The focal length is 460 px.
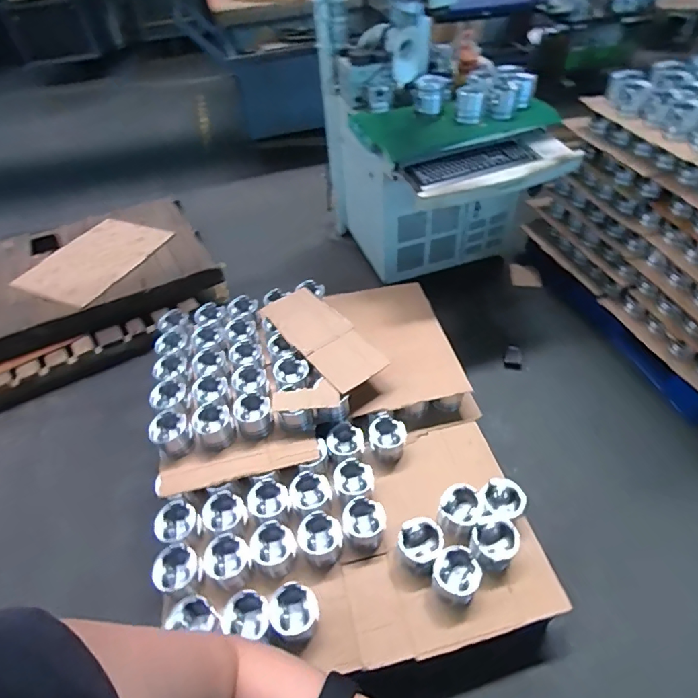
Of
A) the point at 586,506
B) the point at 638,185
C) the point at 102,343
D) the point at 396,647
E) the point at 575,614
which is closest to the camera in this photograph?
the point at 396,647

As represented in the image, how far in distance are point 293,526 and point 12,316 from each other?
171.2cm

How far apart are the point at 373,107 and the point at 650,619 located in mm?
1980

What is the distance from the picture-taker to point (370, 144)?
71.63 inches

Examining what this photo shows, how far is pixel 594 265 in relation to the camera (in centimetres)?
201.6

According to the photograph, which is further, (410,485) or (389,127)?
(389,127)

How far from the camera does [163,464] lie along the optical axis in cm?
135.8

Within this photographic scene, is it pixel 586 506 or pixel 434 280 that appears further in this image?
pixel 434 280

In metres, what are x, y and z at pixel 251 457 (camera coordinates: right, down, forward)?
(-0.298, 0.331, 1.392)

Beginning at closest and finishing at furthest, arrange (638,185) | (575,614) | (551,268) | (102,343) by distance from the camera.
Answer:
(575,614) < (638,185) < (102,343) < (551,268)

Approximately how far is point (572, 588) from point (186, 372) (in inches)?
53.92

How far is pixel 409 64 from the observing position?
189.1 centimetres

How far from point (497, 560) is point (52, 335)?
6.327ft

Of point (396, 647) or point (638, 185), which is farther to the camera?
point (638, 185)

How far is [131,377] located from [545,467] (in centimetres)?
171.5

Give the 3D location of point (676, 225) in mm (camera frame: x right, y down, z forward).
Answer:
(1182, -446, 1650)

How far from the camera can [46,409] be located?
191.1 centimetres

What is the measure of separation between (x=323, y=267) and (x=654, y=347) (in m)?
1.566

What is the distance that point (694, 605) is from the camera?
1.272 m

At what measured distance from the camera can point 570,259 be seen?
7.063 ft

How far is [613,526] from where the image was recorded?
1491mm

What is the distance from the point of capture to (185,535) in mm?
1266

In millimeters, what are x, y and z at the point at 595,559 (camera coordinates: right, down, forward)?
(761, 649, 1410)
